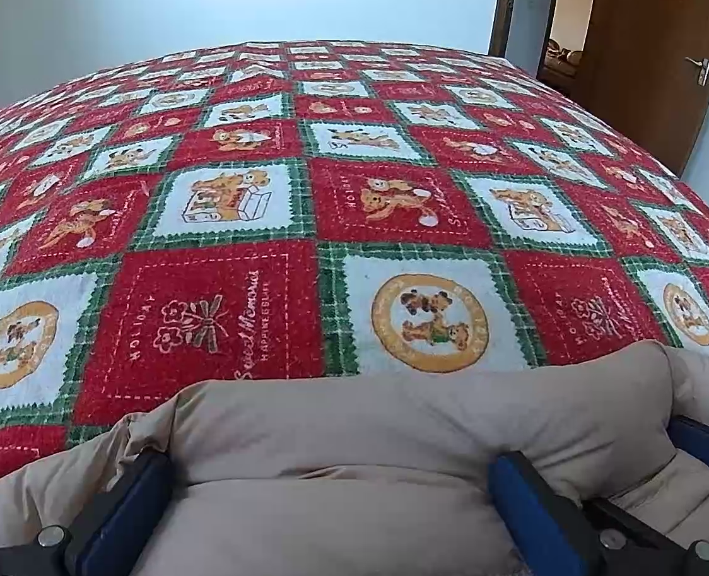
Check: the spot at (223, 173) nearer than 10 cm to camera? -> Nope.
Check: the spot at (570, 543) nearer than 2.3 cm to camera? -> Nope.
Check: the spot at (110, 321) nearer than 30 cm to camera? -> Yep.
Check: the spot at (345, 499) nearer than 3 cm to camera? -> Nope.
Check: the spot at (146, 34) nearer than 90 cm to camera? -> Nope.
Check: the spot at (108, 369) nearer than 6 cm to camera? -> Nope.
